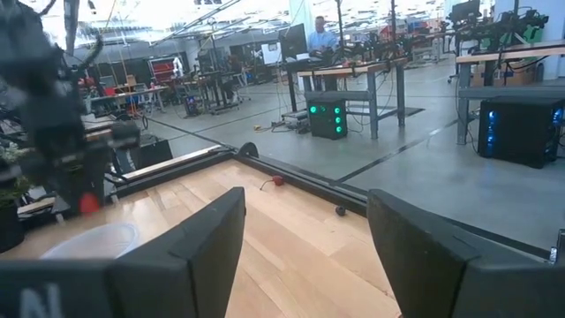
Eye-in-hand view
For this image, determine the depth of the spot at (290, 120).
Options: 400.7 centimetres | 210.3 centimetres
400.7 centimetres
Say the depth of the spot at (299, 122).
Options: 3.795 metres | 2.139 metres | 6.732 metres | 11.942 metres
3.795 metres
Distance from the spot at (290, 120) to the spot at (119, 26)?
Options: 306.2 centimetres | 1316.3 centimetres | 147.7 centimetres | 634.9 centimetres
306.2 centimetres
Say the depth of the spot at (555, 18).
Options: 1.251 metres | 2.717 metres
2.717 metres
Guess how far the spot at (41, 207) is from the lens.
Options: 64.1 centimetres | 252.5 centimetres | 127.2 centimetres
64.1 centimetres
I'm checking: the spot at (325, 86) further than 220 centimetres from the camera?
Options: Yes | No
Yes
